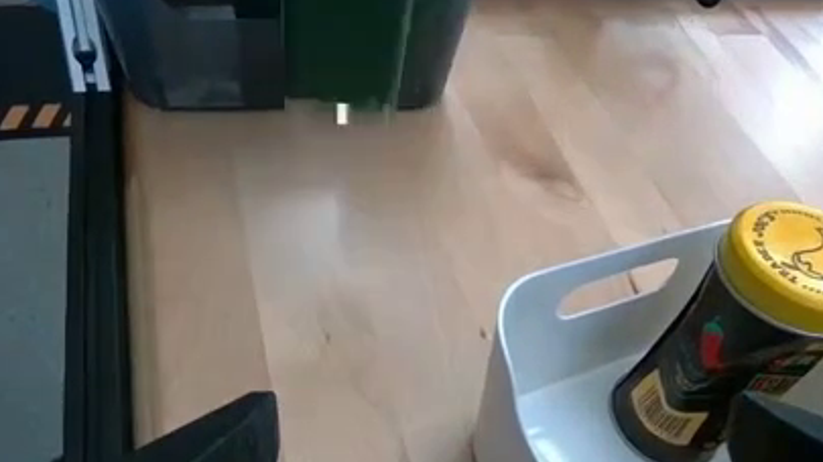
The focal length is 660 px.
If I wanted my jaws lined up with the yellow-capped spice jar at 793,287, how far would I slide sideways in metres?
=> right: 0.091
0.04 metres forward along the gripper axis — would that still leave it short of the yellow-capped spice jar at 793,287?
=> Yes.
